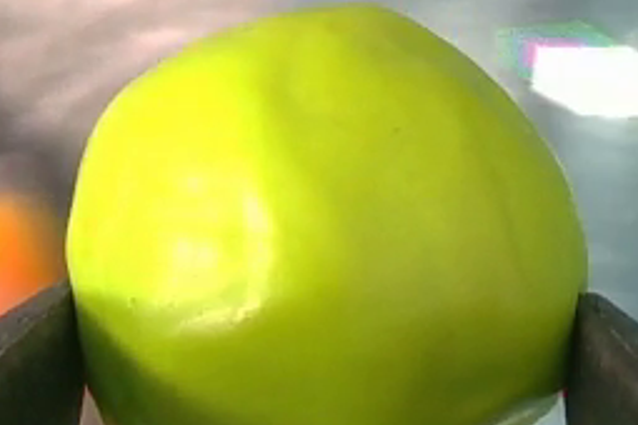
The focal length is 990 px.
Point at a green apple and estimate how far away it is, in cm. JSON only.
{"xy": [329, 253], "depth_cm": 11.6}
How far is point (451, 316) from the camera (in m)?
0.118
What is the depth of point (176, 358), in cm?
12.0
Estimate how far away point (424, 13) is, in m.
0.329
